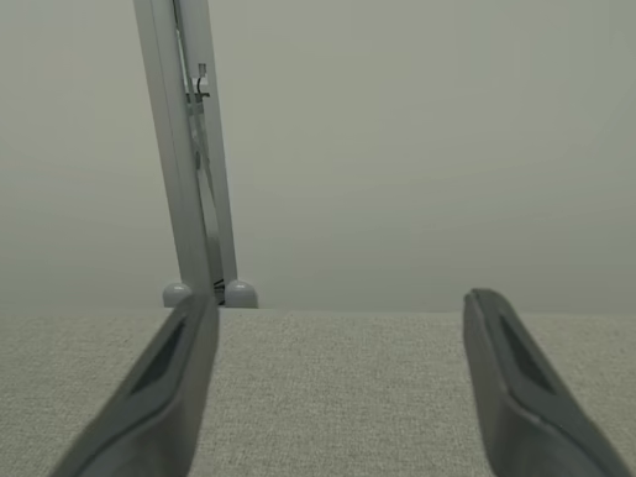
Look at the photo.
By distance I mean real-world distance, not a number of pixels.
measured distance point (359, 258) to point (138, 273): 272 mm.
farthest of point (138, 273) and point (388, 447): Point (138, 273).
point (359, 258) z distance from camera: 714 mm.
